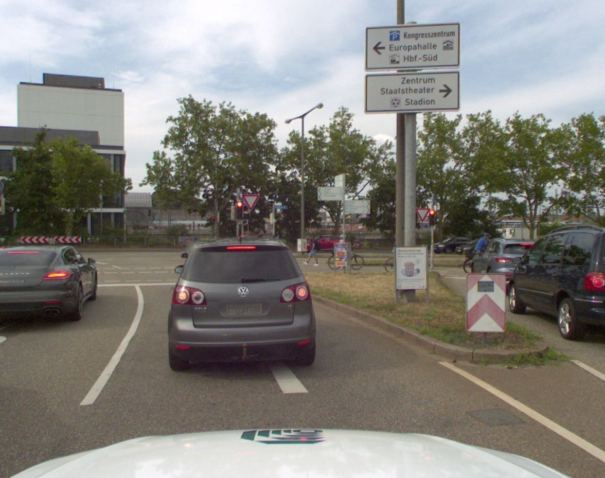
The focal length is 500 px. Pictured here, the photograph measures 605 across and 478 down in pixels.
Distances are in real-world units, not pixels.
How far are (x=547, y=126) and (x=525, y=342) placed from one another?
53.4 meters

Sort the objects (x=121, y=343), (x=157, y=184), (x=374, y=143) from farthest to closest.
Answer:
(x=374, y=143) → (x=157, y=184) → (x=121, y=343)

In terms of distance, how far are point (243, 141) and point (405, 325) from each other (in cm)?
3581

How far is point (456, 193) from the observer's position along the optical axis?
51904mm

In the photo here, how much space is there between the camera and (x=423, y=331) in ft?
23.8

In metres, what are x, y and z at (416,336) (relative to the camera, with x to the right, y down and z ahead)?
(1.59, 1.37, 7.19)

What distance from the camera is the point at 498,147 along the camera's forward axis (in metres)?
49.1

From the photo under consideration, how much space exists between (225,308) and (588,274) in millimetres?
5183

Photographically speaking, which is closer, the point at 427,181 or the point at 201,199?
the point at 201,199

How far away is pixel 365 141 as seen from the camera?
157 ft

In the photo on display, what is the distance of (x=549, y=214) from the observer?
5811 centimetres

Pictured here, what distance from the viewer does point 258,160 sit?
42.5 meters

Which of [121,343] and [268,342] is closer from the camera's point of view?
[268,342]

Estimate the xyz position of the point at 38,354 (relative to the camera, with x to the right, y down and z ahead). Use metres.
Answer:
(-3.57, 1.53, 6.50)

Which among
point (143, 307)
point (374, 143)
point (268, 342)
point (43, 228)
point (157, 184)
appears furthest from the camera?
point (374, 143)

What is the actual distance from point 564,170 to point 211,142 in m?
37.1

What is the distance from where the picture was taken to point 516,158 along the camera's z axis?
5596 cm

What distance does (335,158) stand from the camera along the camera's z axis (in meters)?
45.5

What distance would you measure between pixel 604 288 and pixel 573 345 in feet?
2.94

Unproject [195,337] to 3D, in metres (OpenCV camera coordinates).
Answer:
(-1.18, 1.06, 5.35)

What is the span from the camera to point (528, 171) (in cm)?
5536

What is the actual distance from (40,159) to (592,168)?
61.9 metres
